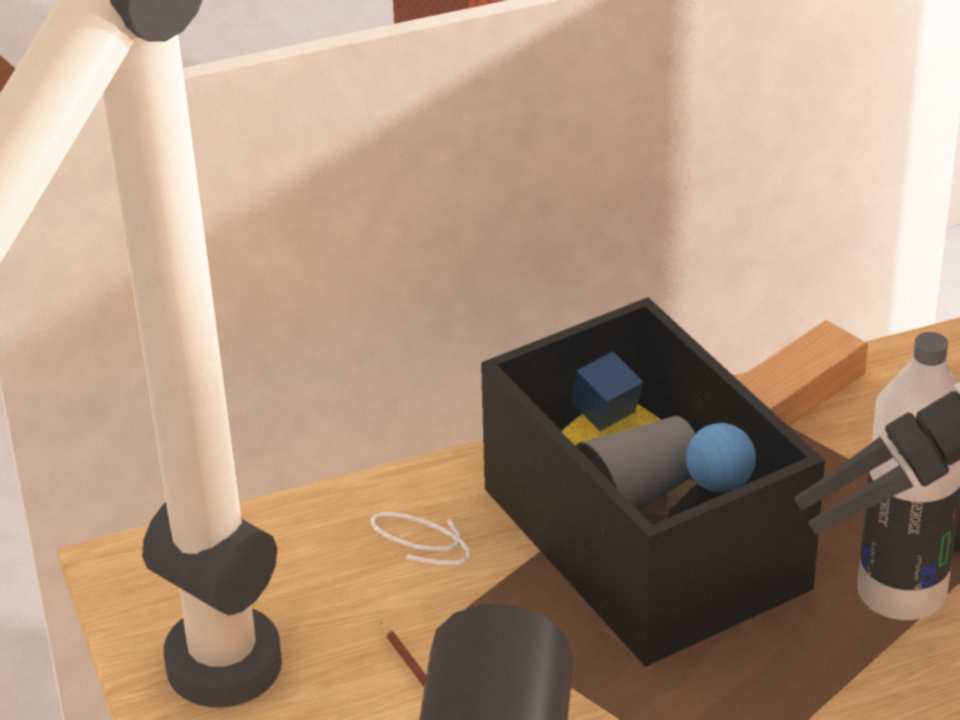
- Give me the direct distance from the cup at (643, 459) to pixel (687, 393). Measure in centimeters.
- distance from the cup at (643, 459) to pixel (687, 393) is roughly 15 centimeters
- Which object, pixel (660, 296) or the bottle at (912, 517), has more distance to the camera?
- Of pixel (660, 296) and the bottle at (912, 517), the more distant from the viewpoint is pixel (660, 296).
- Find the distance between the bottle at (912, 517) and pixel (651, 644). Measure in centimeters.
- From the bottle at (912, 517) to pixel (651, 644) it is 27 centimeters.
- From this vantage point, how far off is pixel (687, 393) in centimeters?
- Pixel (687, 393) lies at roughly 248 centimeters from the camera.
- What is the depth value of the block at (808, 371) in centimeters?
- The estimated depth of the block at (808, 371) from the camera is 261 centimeters.
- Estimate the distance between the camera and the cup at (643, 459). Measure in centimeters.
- Seen from the camera, the cup at (643, 459) lies at a depth of 235 centimeters.
